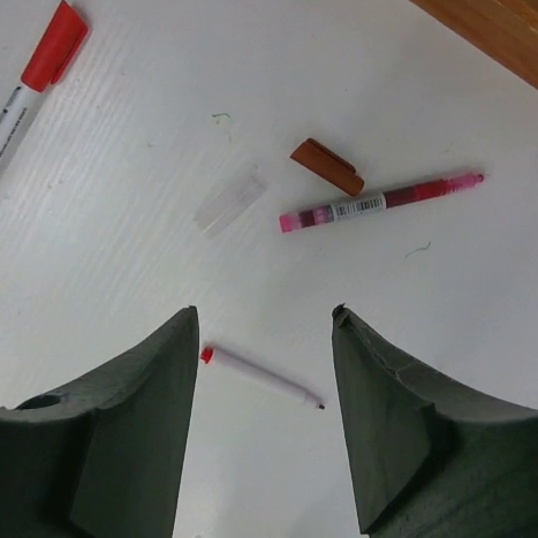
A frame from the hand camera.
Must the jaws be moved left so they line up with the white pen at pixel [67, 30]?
Yes.
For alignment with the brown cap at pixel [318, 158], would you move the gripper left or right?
right
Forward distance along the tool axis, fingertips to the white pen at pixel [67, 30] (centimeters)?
13.0 cm.
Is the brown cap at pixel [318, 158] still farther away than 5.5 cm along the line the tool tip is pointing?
Yes.
